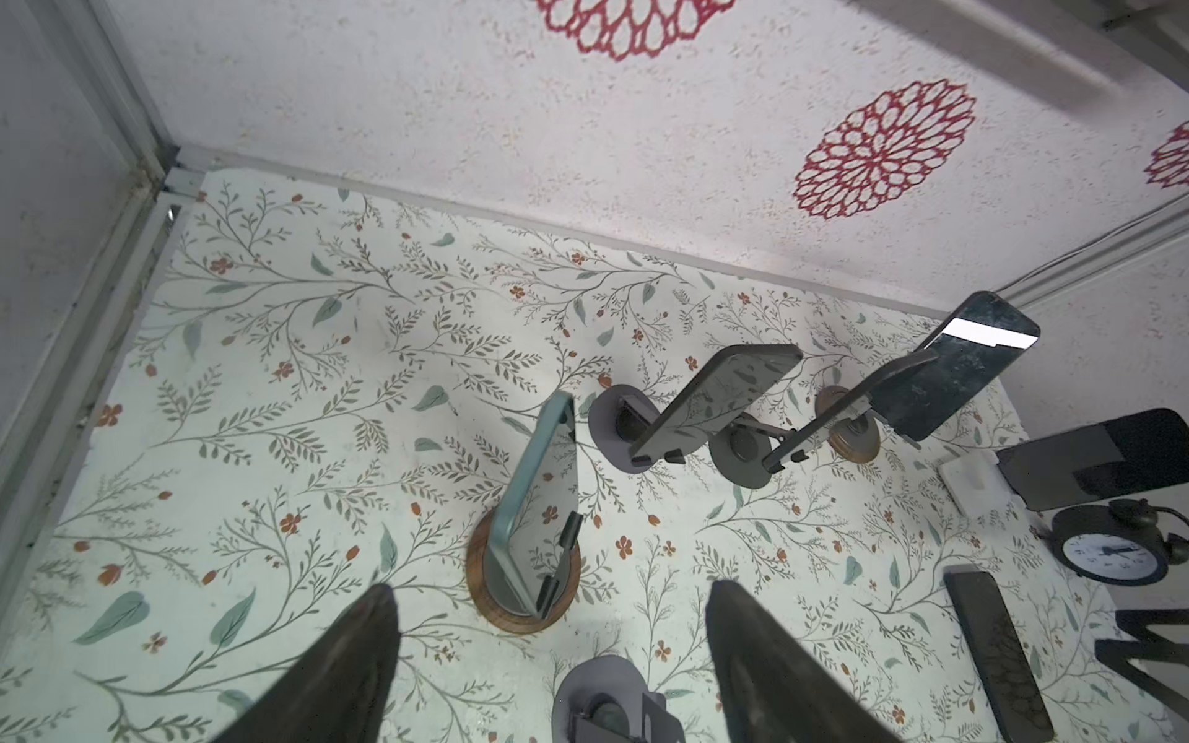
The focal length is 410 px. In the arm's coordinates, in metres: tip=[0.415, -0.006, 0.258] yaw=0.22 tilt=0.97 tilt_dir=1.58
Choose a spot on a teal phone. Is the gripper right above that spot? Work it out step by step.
Teal phone: pixel (518, 530)
Where the gripper would land: (456, 602)
Error right in the picture ~ 0.004 m
Error up in the picture ~ 0.024 m
Picture right, in the arm's axes = (cos(yaw), sin(yaw)) = (cos(0.22), sin(0.22)) = (0.976, 0.218)
Picture up, in the arm's axes = (-sin(yaw), cos(yaw)) = (-0.218, 0.976)
Move = error right * picture right + error up * picture up = 0.004 * (0.976, 0.218) + 0.024 * (-0.218, 0.976) = (-0.001, 0.024) m
Target = tip + move = (0.415, -0.006) + (-0.001, 0.024) = (0.414, 0.018) m
Distance to move = sqrt((-0.001)**2 + 0.024**2) = 0.024 m
Lined up (within 0.02 m)? 0.024 >= 0.02, so no
